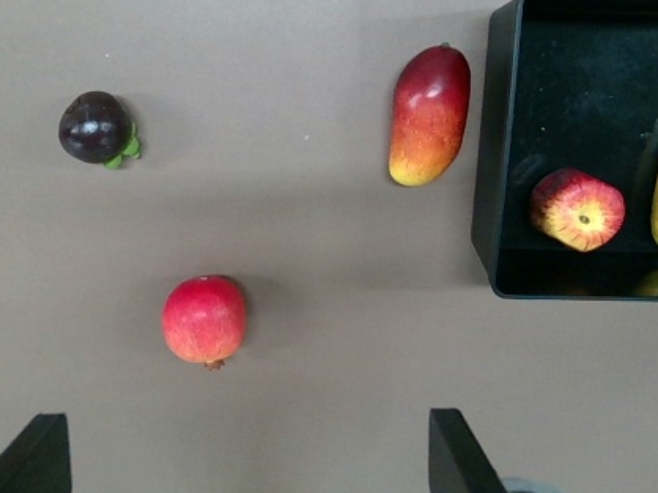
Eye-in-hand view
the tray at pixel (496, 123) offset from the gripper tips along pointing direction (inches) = 13.2
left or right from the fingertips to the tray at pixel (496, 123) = right
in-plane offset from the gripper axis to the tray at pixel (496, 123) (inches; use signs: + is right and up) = [6.9, 3.5]
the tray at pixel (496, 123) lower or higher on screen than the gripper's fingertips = higher
